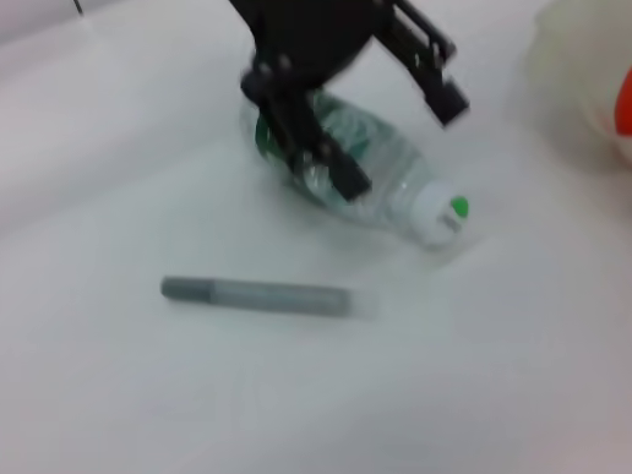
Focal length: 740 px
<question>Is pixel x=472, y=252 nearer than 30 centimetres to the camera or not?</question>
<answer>no</answer>
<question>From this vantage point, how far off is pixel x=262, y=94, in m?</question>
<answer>0.36 metres</answer>
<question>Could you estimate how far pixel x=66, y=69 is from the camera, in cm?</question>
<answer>70 centimetres</answer>
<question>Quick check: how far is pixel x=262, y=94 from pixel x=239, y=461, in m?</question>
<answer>0.18 metres</answer>
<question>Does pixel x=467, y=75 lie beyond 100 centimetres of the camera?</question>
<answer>no</answer>
